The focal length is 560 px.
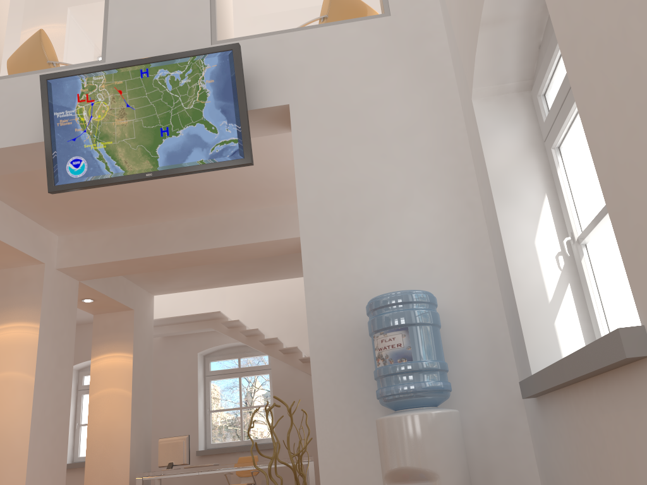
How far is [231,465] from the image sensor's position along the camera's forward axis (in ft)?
23.4

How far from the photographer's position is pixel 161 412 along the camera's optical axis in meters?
9.60

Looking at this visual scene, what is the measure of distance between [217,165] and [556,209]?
2.05 metres

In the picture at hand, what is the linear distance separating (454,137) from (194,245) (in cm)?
357

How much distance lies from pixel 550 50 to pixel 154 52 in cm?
274

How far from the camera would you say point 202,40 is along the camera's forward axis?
409 cm

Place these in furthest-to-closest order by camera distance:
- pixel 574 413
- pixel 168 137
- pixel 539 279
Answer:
pixel 168 137 → pixel 539 279 → pixel 574 413

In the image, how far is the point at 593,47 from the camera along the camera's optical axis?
158 centimetres

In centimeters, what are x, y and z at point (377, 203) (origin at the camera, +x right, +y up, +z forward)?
(33, 24, 347)

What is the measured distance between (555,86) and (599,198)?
730 mm

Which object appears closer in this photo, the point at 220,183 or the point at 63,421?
the point at 220,183

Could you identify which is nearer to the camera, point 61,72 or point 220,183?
point 61,72

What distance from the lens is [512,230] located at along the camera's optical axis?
2985mm

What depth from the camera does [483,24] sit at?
9.35 ft

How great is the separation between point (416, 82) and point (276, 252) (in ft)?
10.6

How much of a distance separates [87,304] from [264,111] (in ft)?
16.9

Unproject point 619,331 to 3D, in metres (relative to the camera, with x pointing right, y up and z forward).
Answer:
(0.79, -0.24, 1.49)

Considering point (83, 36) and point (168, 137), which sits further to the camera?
point (83, 36)

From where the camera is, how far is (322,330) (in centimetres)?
324

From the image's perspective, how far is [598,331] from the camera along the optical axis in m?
2.68

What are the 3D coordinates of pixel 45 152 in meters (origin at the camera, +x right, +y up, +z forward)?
(-1.86, 0.60, 3.75)

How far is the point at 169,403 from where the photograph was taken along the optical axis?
9.63m

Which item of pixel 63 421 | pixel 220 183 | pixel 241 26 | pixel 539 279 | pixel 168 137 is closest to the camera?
pixel 539 279
